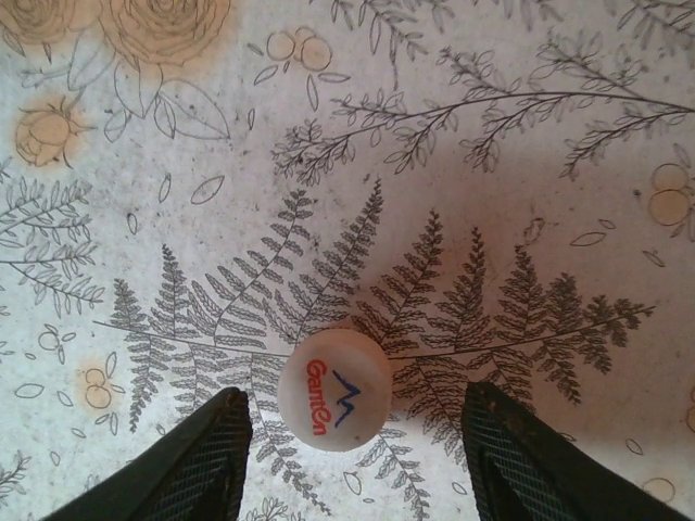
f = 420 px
the opaque white cap grasp width: 3.1 centimeters
the opaque white cap distance from viewpoint: 11.2 centimeters
